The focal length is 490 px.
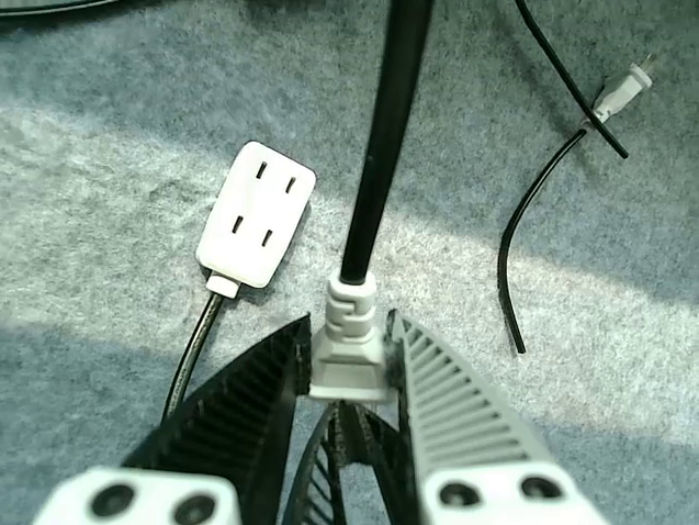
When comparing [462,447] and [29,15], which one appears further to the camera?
[29,15]

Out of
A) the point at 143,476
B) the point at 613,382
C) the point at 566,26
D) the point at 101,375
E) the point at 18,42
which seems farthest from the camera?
the point at 613,382

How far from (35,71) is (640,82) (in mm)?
278

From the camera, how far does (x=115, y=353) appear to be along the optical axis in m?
0.190

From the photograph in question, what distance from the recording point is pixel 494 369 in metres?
0.266

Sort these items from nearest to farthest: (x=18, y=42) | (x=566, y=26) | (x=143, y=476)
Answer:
(x=143, y=476), (x=18, y=42), (x=566, y=26)

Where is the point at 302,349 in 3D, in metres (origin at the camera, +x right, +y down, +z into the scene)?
(-0.012, 0.022, 0.124)

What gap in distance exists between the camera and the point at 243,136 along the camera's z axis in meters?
0.200

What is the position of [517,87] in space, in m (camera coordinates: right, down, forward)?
(0.084, -0.088, 0.250)

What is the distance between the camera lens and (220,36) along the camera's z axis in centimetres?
19.3

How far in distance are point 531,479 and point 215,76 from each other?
0.178 meters

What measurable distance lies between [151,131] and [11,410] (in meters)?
0.113

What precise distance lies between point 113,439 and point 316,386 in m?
0.115

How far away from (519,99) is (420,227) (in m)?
0.085

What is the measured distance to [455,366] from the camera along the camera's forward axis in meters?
0.109

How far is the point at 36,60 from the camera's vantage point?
0.170m

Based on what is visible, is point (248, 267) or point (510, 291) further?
point (510, 291)

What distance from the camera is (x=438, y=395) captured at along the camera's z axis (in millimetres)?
100

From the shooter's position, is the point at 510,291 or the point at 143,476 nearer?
the point at 143,476

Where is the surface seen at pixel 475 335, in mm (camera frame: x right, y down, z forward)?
(66, 38, 258)

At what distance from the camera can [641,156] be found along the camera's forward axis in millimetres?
290

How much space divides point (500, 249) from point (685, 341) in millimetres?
169

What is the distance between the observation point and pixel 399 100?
0.305ft
